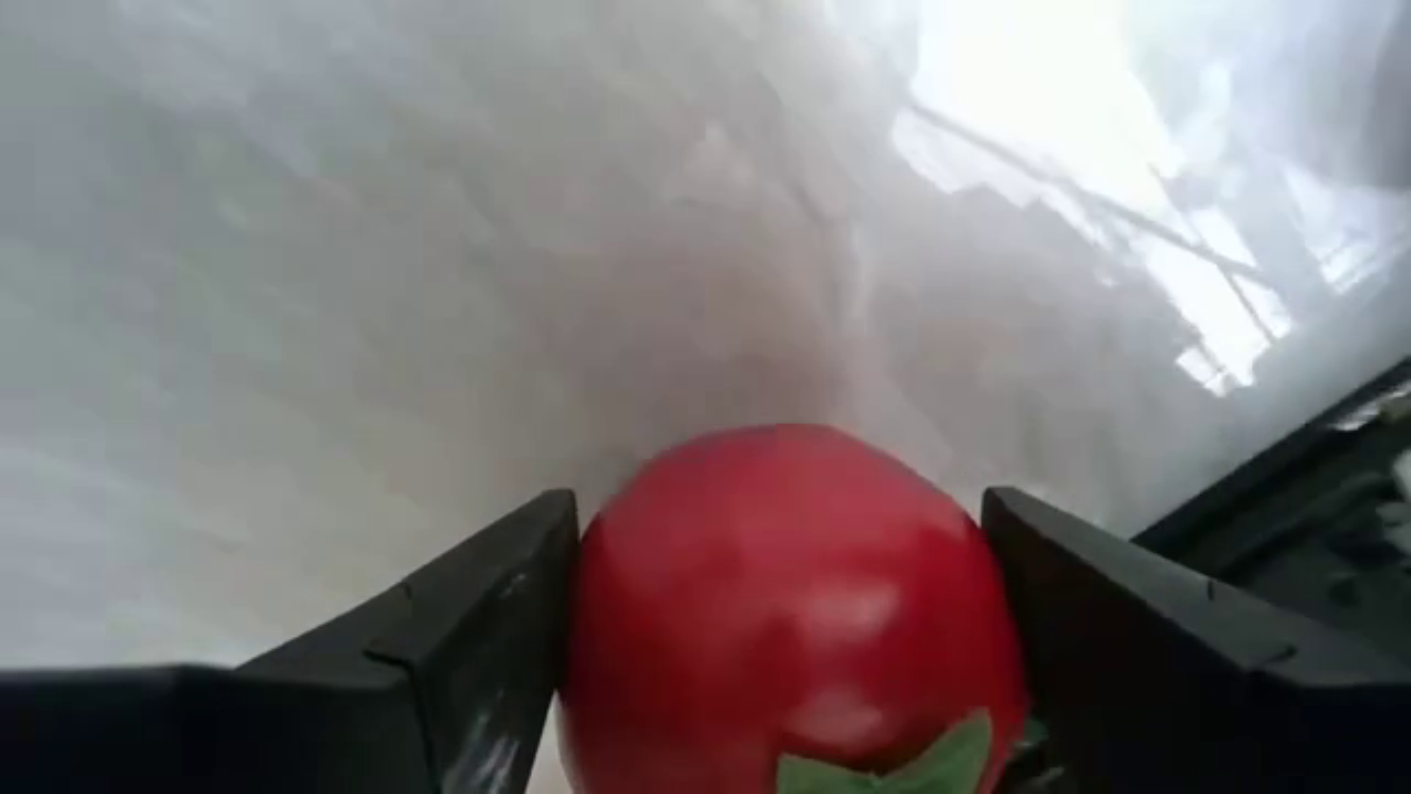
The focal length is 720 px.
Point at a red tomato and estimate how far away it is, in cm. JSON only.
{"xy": [796, 629], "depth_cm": 7.8}
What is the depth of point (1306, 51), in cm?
11.4
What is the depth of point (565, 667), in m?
0.094
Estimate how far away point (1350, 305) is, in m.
0.146
